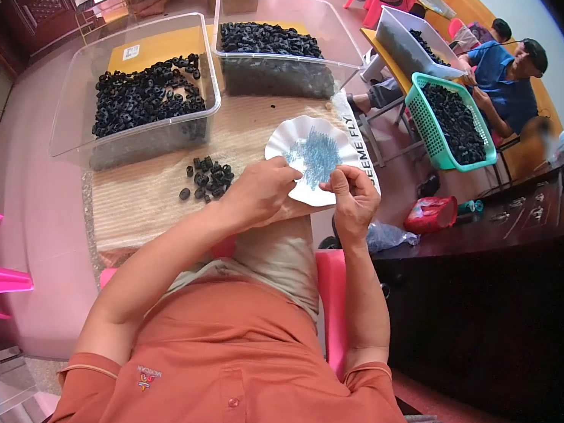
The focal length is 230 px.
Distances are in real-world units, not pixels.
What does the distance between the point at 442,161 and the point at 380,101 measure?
661mm

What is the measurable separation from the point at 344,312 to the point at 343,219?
0.197m

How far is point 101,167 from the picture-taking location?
1.131ft

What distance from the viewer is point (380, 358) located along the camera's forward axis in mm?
321

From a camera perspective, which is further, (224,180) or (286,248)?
(286,248)

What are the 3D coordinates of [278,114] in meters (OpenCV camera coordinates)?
(-0.002, -0.207, 0.469)

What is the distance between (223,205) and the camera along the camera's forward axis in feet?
0.976

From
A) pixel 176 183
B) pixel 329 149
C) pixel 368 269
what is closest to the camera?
pixel 368 269

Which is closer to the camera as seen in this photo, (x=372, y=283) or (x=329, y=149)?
(x=372, y=283)

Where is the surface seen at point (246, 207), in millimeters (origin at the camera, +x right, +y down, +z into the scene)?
(-46, -5, 301)

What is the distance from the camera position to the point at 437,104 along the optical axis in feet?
1.776

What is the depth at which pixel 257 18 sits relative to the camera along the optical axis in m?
1.352

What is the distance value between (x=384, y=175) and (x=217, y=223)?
1049mm

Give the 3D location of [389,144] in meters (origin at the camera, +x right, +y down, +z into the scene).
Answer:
(0.592, -0.354, 1.132)

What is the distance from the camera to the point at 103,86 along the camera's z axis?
369 mm

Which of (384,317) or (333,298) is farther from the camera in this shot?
(333,298)

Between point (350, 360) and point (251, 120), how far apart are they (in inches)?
20.01

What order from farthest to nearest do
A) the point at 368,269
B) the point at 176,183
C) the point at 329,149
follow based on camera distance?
1. the point at 329,149
2. the point at 176,183
3. the point at 368,269

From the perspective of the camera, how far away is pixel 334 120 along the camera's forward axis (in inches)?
19.59

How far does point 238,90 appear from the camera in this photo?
0.438 metres

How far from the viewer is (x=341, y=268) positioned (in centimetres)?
42.9

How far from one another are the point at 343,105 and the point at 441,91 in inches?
16.16

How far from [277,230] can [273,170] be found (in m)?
0.187
